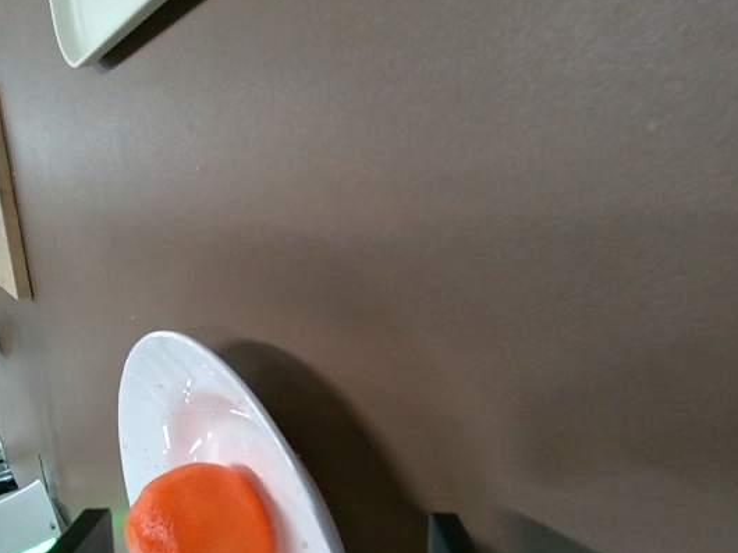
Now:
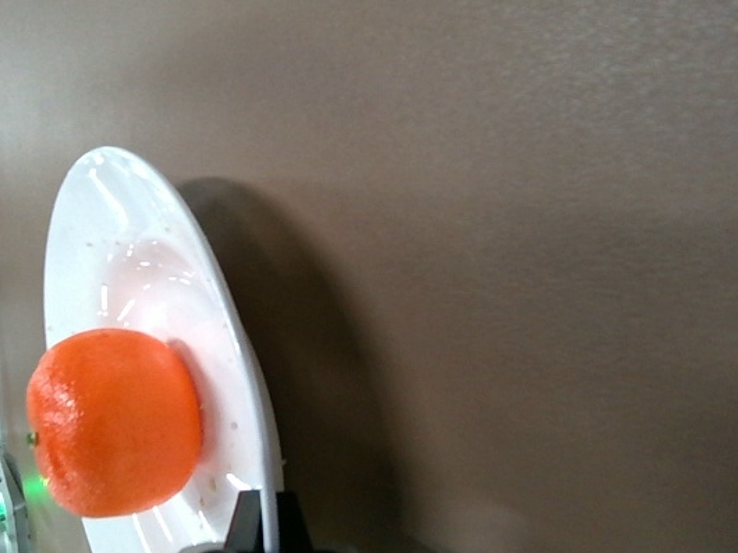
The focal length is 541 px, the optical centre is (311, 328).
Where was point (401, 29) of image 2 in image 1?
[429, 304]
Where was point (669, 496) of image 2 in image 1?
out of view
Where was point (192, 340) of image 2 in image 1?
[255, 466]
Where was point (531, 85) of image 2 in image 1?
[529, 381]
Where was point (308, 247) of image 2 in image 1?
[358, 430]
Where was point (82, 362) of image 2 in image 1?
[176, 506]
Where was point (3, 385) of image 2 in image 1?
[53, 440]
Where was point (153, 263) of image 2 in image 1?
[220, 408]
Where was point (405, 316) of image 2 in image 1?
[441, 506]
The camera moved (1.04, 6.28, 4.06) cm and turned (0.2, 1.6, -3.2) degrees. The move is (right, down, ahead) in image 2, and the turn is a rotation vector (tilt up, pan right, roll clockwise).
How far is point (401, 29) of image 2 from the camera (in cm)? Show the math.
Same point in image 1: (429, 304)
Lens distortion: small
Corrected for the turn = (429, 304) rotated by (-0.2, -1.6, 3.2) degrees = (414, 312)
Shift in y = 312 − 29 = 283 px
Pixels from centre = 312 − 328 = -16 px
Depth = (focal length × move down − pixels from centre × move ahead) / shift = (541 × 6.28 − (-16) × 4.06) / 283 = (3397.48 − (-64.96)) / 283 = 3462.44 / 283 = 12.2 cm
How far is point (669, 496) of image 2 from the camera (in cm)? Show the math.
Same point in image 1: out of view, so can't triangulate
Estimated depth ≈ 9.2 cm
